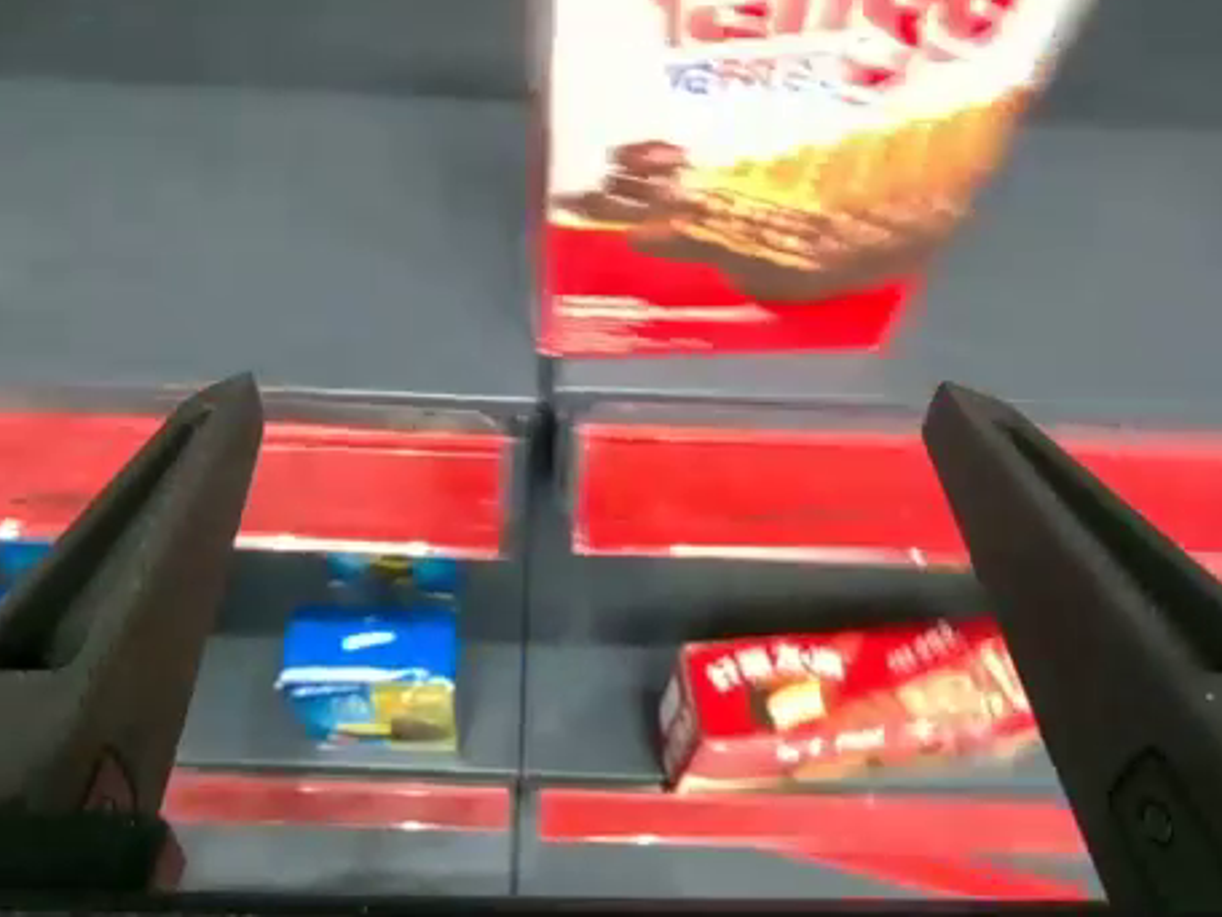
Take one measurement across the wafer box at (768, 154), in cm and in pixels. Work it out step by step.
Real span ≈ 10.1 cm
Edges: (548, 154), (1000, 154)
Span in the image = 1000 - 548 = 452 px
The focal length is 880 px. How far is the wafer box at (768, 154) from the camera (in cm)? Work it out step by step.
Distance from the camera = focal length · real span / span in the image = 880 · 10.1 / 452 = 19.7 cm
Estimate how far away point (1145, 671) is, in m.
0.08
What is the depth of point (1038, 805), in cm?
57.5
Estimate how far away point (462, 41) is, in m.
0.34
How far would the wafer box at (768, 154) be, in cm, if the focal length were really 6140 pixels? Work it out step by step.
Distance from the camera = focal length · real span / span in the image = 6140 · 10.1 / 452 = 137.2 cm
